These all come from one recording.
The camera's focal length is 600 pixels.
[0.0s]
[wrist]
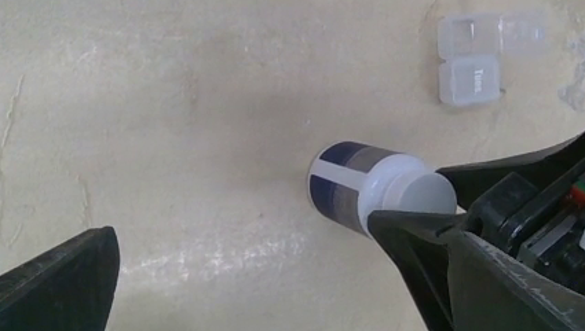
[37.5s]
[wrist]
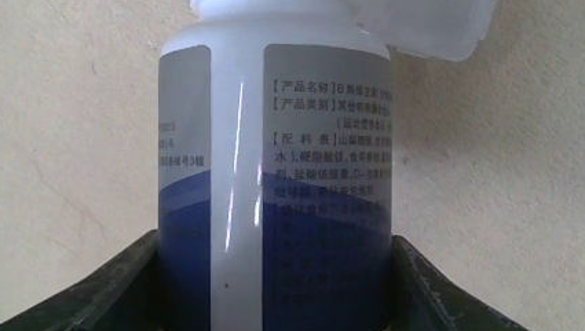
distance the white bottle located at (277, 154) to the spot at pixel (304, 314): 1 inch.
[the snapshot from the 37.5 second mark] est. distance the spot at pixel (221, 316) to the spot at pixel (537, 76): 4 inches.
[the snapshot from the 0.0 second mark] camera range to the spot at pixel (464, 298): 5 inches.
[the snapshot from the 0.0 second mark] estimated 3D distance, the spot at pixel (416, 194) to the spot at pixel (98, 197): 7 inches.
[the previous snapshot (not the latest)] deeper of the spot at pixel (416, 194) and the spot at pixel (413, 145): The spot at pixel (413, 145).
